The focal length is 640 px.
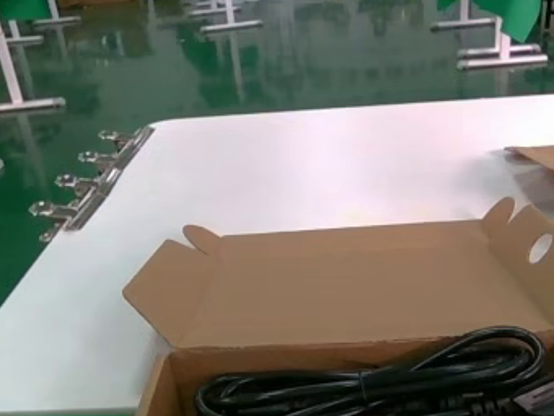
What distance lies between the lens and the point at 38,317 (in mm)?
521

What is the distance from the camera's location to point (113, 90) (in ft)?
13.677

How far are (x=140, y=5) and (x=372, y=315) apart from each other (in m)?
6.854

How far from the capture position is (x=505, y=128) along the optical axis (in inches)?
31.83

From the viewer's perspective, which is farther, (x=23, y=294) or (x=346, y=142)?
(x=346, y=142)

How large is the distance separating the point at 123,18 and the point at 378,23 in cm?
260.9

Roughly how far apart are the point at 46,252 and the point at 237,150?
29.1 centimetres

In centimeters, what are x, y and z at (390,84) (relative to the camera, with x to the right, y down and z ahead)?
(65.9, -71.5, 370.3)

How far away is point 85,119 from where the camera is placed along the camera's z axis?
12.150 feet

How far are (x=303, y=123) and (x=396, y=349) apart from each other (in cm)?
56.4

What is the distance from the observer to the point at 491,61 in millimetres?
3875

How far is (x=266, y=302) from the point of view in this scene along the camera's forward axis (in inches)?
17.98

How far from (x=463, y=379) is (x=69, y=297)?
34.1cm

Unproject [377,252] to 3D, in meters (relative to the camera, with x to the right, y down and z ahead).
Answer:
(0.082, 0.036, 0.520)

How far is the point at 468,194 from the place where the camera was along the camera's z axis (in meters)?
0.643

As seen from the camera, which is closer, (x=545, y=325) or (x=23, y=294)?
(x=545, y=325)

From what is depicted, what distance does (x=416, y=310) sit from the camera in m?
0.422

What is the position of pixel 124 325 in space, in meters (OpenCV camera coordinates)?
(-0.117, 0.091, 0.497)

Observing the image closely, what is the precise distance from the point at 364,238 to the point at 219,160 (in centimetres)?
30.8

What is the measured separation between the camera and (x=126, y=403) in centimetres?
41.7

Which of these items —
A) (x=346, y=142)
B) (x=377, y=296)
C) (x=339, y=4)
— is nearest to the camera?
(x=377, y=296)

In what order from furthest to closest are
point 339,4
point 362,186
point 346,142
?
point 339,4 > point 346,142 > point 362,186

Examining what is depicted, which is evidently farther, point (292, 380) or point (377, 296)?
point (377, 296)
